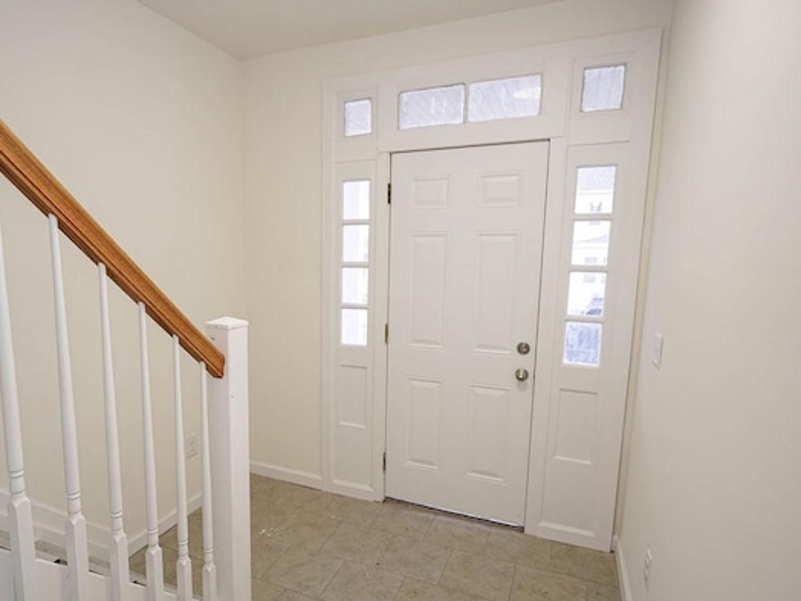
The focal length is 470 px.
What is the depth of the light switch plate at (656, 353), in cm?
184.7
